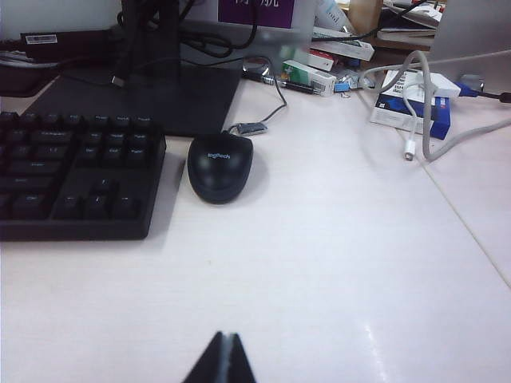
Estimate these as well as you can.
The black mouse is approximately 57 millimeters in width.
